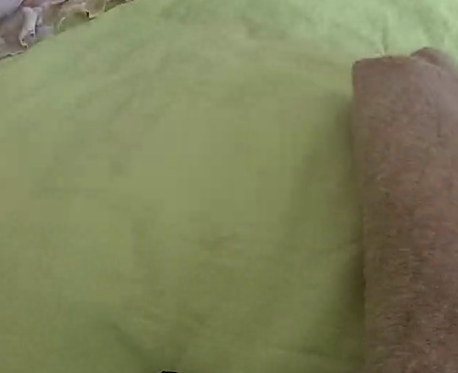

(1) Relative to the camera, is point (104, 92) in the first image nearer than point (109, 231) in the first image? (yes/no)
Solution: No
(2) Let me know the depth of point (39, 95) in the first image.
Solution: Roughly 21.8 cm.
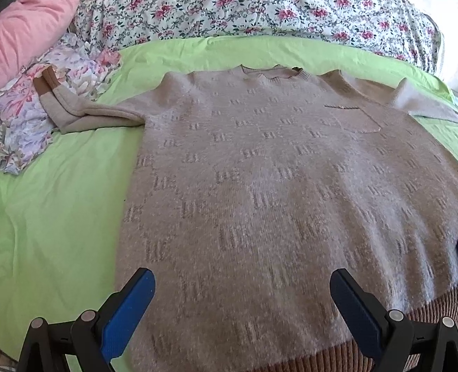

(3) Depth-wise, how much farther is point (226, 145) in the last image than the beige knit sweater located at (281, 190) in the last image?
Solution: 5.9 cm behind.
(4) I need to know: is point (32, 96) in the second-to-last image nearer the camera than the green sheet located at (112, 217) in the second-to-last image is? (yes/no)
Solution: No
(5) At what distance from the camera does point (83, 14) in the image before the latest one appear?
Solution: Around 29.2 cm.
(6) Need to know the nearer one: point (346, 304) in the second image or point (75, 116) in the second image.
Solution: Point (346, 304) in the second image.
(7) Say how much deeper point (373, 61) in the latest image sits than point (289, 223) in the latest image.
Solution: Something like 33.7 cm.
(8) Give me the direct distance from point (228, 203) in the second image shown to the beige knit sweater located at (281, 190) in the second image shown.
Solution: It comes to 5.6 cm.
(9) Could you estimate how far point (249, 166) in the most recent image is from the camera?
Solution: Approximately 24.3 cm.
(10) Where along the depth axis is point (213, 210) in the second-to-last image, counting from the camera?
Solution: It's 16.1 cm away.
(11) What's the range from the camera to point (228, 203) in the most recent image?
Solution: The camera is 20.7 cm from point (228, 203) in the most recent image.
